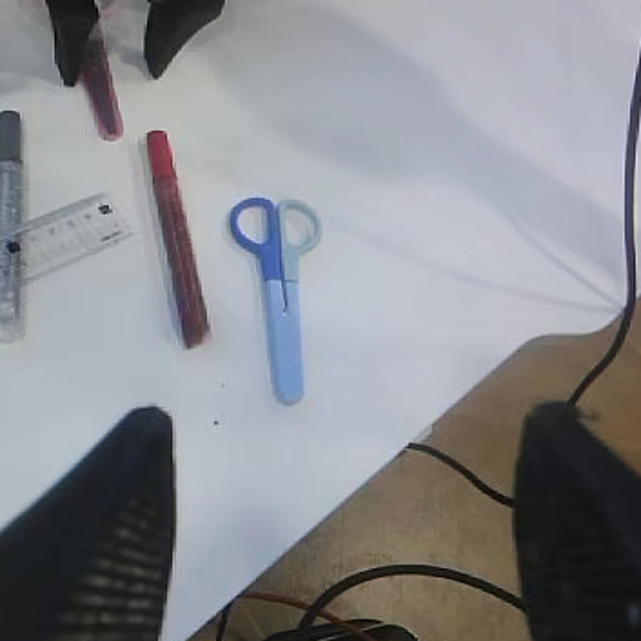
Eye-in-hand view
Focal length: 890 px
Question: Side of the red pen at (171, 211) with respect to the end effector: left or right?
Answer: Left!

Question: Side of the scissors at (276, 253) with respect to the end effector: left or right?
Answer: Left!

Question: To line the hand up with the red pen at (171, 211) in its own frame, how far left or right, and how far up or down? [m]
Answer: Shift 0.090 m left and 0.088 m down.

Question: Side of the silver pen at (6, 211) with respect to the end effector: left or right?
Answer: Left!

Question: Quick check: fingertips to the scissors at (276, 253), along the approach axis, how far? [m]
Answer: Looks like 0.350 m.

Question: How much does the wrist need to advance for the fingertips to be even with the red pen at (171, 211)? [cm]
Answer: Approximately 34.7 cm.

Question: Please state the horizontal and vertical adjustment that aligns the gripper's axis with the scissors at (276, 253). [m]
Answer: Shift 0.035 m left and 0.113 m down.

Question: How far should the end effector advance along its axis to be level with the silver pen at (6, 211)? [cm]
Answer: About 31.4 cm, forward only.

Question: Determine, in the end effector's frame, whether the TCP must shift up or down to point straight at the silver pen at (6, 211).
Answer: It's down in the gripper's frame.

